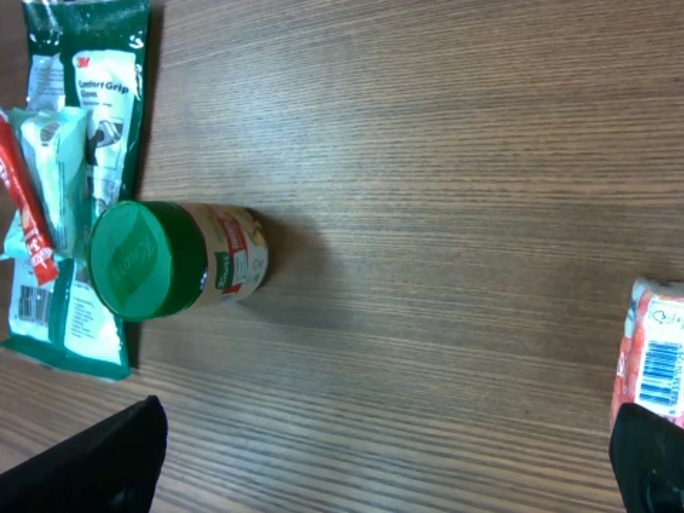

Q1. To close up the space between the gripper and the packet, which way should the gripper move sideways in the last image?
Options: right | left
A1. left

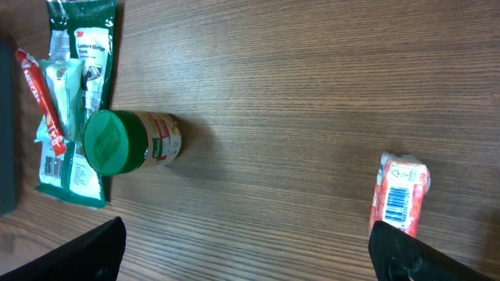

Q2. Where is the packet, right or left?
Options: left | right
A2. left

